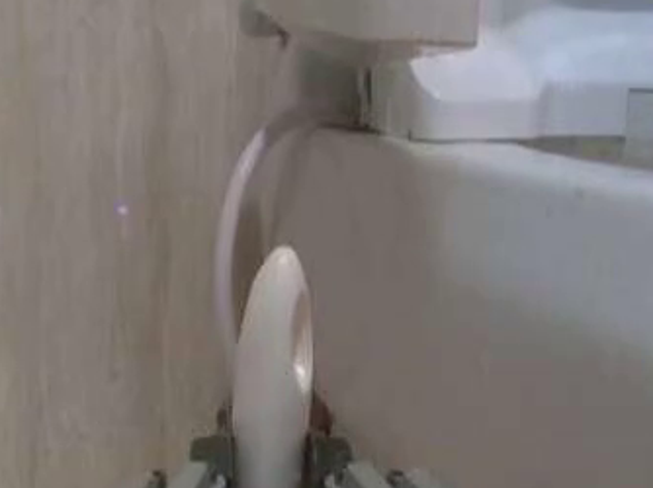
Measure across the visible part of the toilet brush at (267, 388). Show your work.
True size ≈ 2.5 cm
Endpoints: (233, 388), (311, 388)
Apparent size = 311 - 233 = 78 px
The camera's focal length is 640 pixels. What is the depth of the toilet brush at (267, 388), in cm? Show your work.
Depth = focal length * true size / apparent size = 640 * 2.5 / 78 = 20.5 cm
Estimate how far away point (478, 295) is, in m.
0.336
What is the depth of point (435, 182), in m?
0.364
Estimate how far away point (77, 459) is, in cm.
76.3
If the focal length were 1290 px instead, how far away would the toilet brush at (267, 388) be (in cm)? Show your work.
Depth = focal length * true size / apparent size = 1290 * 2.5 / 78 = 41.3 cm
